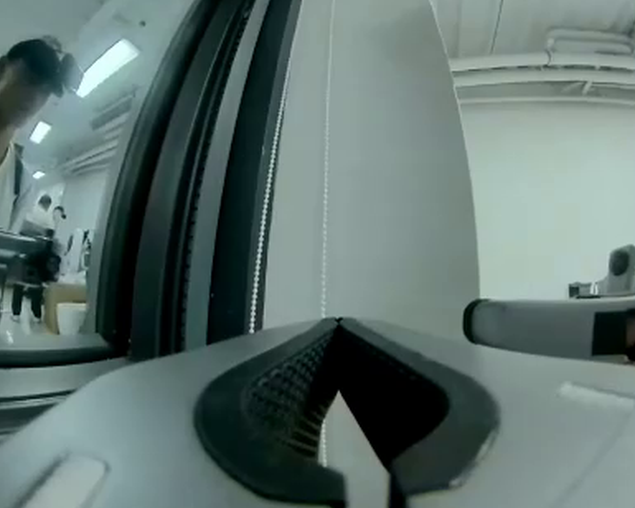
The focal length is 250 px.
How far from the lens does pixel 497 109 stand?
1512 mm

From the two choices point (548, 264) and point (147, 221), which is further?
point (548, 264)

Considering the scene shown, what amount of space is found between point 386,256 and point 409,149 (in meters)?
0.118

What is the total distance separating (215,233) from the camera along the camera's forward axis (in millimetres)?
270

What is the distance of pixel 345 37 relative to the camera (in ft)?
0.927

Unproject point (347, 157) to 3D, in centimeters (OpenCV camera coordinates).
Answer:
(3.3, -11.0, 26.8)

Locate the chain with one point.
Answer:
[266, 193]

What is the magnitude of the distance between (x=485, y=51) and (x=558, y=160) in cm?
108.0

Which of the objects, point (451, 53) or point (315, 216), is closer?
point (315, 216)

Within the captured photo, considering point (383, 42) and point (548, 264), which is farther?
point (548, 264)

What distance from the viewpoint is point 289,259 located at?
28.9 cm

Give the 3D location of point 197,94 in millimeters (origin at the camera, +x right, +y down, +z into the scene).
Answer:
(-159, -194, 260)

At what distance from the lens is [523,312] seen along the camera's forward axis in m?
0.093

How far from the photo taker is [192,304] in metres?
0.250

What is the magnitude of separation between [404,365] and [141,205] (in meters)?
0.340

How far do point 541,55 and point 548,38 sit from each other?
1.330 ft

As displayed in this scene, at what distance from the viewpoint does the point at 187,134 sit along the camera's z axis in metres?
0.258

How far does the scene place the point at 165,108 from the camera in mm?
289
